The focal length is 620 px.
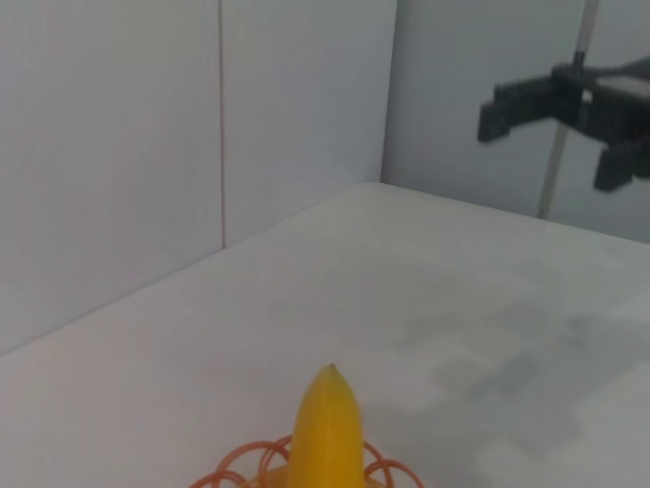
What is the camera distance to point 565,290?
64.9 centimetres

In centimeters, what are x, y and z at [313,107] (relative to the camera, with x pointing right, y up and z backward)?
(-0.6, 17.3, -77.1)

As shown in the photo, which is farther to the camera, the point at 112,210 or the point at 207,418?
the point at 112,210

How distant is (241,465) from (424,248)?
405mm

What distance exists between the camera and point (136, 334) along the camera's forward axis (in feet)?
1.714

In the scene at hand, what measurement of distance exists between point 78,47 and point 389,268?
0.371 m

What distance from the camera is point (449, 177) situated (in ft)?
2.999

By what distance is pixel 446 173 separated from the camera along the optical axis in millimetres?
914

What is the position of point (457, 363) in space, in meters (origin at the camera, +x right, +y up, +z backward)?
(0.115, -0.096, -0.511)

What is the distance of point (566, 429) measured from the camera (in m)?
0.442

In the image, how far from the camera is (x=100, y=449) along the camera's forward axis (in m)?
0.397

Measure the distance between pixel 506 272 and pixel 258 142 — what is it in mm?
309

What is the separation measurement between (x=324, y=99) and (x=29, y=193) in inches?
16.51

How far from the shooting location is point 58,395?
0.445 m

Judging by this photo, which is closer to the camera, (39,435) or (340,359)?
(39,435)

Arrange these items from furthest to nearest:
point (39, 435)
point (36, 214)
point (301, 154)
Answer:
point (301, 154)
point (36, 214)
point (39, 435)

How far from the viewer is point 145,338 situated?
520 mm

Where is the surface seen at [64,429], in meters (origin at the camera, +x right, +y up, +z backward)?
(-0.168, -0.121, -0.414)

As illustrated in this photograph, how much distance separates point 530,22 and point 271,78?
350 millimetres

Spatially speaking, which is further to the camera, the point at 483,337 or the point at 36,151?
the point at 483,337

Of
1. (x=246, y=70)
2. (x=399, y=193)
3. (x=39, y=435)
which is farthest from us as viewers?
(x=399, y=193)

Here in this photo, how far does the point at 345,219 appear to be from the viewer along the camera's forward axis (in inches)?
31.71

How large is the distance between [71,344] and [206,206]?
0.203 meters
